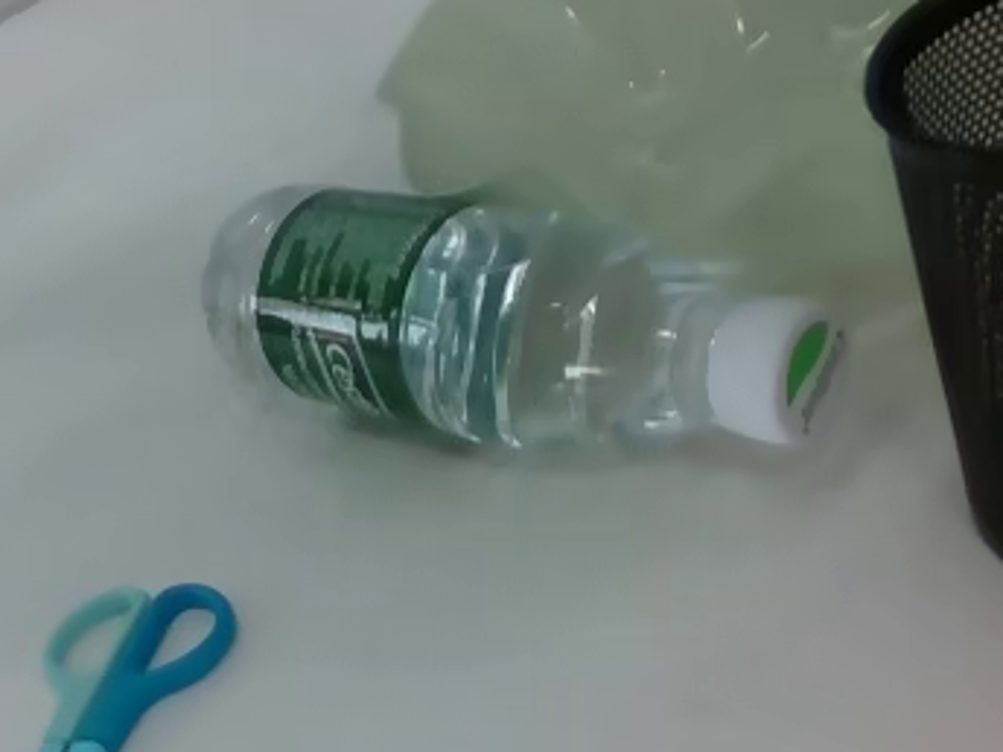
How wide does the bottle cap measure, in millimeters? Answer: Roughly 28 mm
